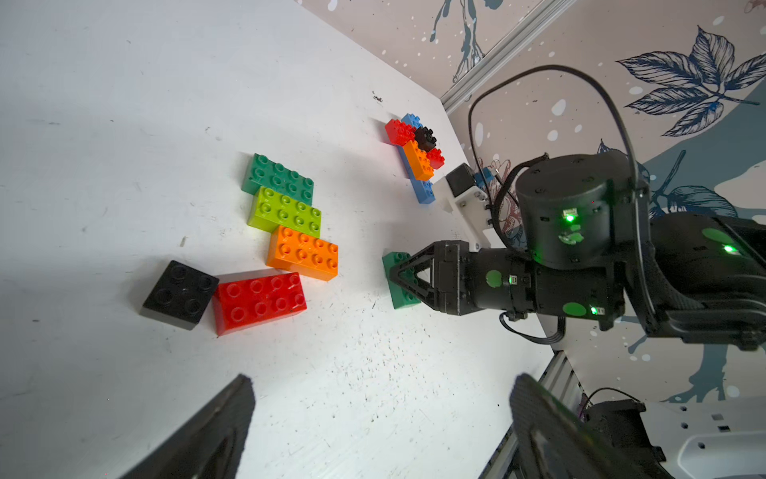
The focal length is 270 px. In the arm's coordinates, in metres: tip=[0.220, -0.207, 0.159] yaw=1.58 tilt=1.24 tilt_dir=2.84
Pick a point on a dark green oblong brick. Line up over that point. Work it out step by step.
Dark green oblong brick: at (279, 176)
Where the gripper would land: (236, 417)
Offset right in the picture ~ -0.026 m, ignoring height (the point only appears right of the landing spot because of the viewpoint)
Offset up in the picture ~ 0.182 m
Picture right, in the arm's axes = (cos(yaw), sin(yaw)) = (cos(1.58), sin(1.58)) = (-0.009, 1.000)
Picture up, in the arm's axes = (-sin(yaw), cos(yaw)) = (-1.000, -0.009)
Move = offset right * picture right + offset up * picture up = -0.026 * (-0.009, 1.000) + 0.182 * (-1.000, -0.009) = (-0.182, -0.028) m
Goal = tip + move = (0.220, -0.207) + (-0.182, -0.028) = (0.038, -0.235) m
Length of the move = sqrt((-0.182)**2 + (-0.028)**2) = 0.184 m
Lined up already (within 0.02 m)? 0.184 >= 0.02, so no
